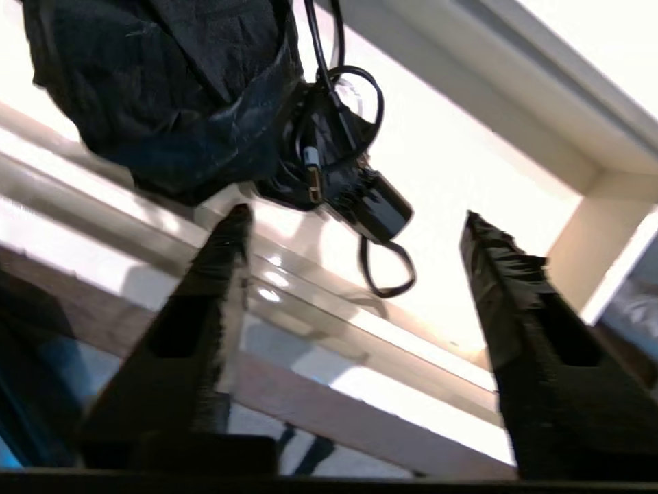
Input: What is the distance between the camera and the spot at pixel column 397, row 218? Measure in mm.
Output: 295mm.
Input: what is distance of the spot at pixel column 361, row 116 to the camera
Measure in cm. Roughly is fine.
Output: Estimated at 29cm.
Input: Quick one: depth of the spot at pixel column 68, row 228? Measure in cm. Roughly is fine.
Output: That's 19cm.
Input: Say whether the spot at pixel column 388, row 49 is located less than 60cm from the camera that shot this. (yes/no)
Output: Yes
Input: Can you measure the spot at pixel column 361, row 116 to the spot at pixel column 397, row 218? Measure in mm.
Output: Looks like 72mm.
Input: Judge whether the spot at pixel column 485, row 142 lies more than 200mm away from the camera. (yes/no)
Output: Yes
